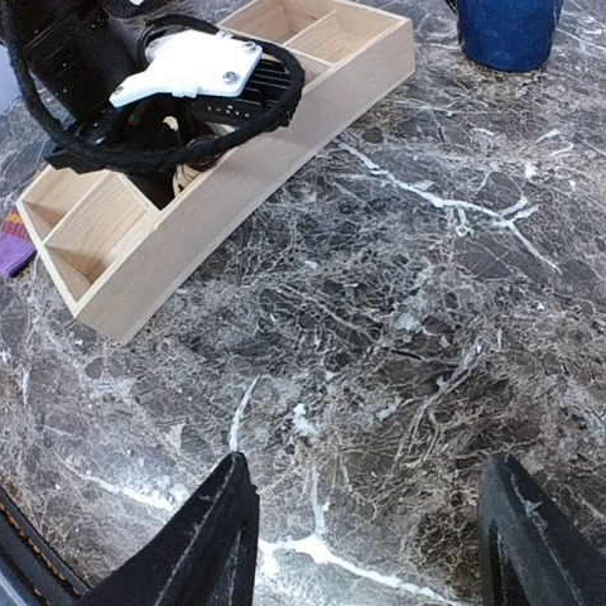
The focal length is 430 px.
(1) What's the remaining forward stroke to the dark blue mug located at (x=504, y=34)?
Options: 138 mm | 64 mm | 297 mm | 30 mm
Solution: 297 mm
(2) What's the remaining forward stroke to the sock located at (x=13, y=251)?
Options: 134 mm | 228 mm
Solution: 228 mm
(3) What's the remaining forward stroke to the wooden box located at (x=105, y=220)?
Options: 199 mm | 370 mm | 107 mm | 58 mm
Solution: 199 mm
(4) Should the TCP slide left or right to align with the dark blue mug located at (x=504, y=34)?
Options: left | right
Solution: right
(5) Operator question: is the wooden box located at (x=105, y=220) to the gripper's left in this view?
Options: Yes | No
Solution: Yes
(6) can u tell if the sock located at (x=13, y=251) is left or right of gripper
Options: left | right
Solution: left
